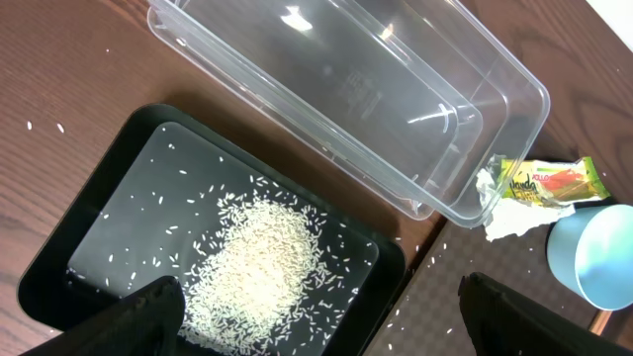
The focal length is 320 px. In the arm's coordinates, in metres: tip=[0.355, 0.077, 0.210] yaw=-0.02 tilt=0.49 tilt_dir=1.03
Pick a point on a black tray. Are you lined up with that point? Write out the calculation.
Black tray: pixel (165, 143)
Going straight down, the gripper lands at: (258, 206)
Error right in the picture ≈ -0.081 m
Error up in the picture ≈ 0.056 m
Picture right, in the arm's axes = (cos(yaw), sin(yaw)) = (cos(-0.02), sin(-0.02)) = (1.000, -0.020)
Picture up, in the arm's axes = (-sin(yaw), cos(yaw)) = (0.020, 1.000)
Move = error right * picture right + error up * picture up = -0.081 * (1.000, -0.020) + 0.056 * (0.020, 1.000) = (-0.080, 0.058) m
New position = tip + move = (0.355, 0.077) + (-0.080, 0.058) = (0.275, 0.135) m
Distance to move = sqrt((-0.080)^2 + 0.058^2) = 0.099 m
Lined up (within 0.02 m)? 0.099 >= 0.02, so no
